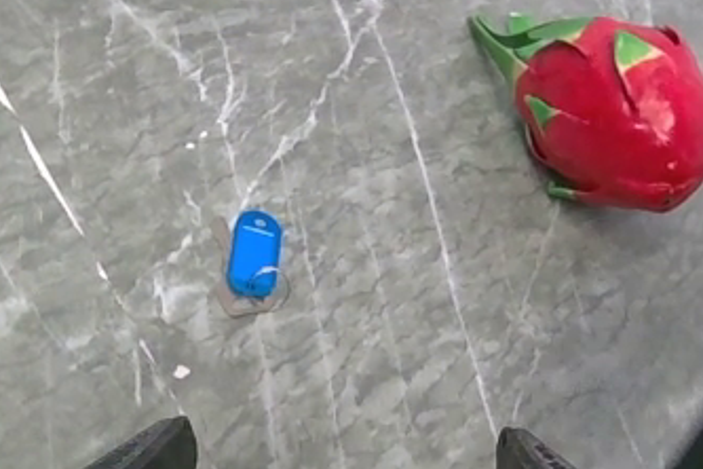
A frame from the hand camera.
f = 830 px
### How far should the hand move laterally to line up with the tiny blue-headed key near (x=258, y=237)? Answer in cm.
Maybe 5.0cm left.

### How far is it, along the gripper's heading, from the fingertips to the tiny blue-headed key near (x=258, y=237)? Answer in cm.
I'd say 19.9cm.

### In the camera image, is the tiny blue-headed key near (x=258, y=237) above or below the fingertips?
In the camera image, the tiny blue-headed key near (x=258, y=237) is above the fingertips.

